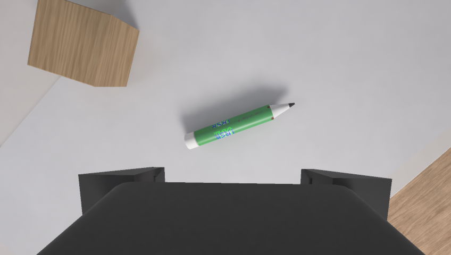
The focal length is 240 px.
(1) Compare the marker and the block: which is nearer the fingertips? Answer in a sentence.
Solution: Of the marker and the block, the one closer to the gripper's fingertips is the marker.
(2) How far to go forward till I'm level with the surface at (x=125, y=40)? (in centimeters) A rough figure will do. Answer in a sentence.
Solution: Measured along the approach axis, the fingertips are short of the surface at (x=125, y=40) by 8 centimeters.
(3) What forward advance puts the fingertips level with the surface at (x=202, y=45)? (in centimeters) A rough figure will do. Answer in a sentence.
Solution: The approach-axis offset between the TCP and the surface at (x=202, y=45) is 11 centimeters.
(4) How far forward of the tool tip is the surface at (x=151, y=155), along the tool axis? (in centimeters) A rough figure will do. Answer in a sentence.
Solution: The axial distance from the jaws to the surface at (x=151, y=155) is 11 centimeters.
